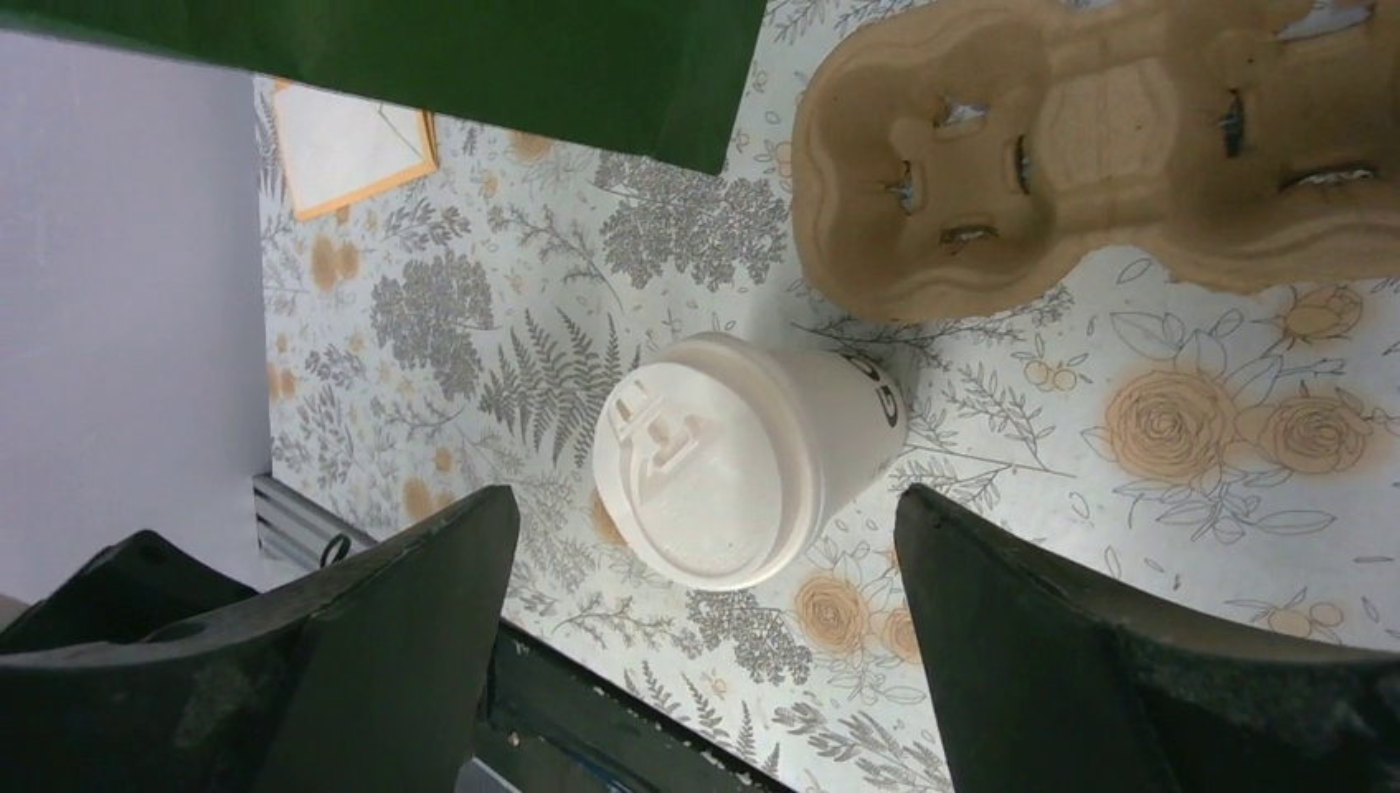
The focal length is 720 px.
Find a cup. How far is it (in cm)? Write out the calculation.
Position in the image: (745, 433)
Edge pixels: (659, 359), (822, 526)
Apparent size = √((822 - 659)² + (526 - 359)²) = 233 px
True size ≈ 7.4 cm
Depth = focal length × true size / apparent size = 720 × 7.4 / 233 = 22.9 cm
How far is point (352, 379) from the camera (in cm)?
59.7
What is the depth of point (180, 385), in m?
0.666
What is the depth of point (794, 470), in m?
0.216
